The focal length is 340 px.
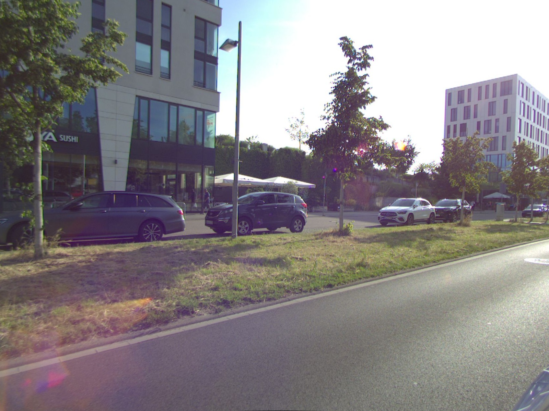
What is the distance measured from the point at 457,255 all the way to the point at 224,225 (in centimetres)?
729

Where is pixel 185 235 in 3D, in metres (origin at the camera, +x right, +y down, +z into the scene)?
(-3.09, 1.02, 11.97)

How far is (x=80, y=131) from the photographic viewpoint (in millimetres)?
18803

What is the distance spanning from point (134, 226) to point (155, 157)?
1268cm

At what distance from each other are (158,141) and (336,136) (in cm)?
1375

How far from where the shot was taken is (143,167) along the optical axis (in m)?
21.5

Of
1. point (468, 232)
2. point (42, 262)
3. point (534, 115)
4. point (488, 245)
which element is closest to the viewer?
point (42, 262)

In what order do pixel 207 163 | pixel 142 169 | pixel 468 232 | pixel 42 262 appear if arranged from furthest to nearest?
pixel 142 169 → pixel 207 163 → pixel 468 232 → pixel 42 262

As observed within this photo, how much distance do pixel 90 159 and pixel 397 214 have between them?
57.9 feet

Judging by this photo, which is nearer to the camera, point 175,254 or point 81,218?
point 175,254

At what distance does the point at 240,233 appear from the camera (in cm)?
1212

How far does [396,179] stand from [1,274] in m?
49.9

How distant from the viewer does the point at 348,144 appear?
1126 centimetres

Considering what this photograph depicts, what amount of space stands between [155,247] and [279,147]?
107 feet

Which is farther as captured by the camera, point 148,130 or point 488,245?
point 148,130

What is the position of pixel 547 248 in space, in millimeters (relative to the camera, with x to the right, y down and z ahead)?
(8929, 1358, 11006)

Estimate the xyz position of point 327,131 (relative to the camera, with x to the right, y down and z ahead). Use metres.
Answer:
(1.85, -2.48, 11.69)

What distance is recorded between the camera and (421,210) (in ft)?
64.7

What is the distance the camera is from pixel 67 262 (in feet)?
21.9

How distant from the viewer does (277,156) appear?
1583 inches

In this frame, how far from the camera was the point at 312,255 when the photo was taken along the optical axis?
8.26 m

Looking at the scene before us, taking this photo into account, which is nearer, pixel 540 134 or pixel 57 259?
pixel 57 259

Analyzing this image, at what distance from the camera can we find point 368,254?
8.71 meters
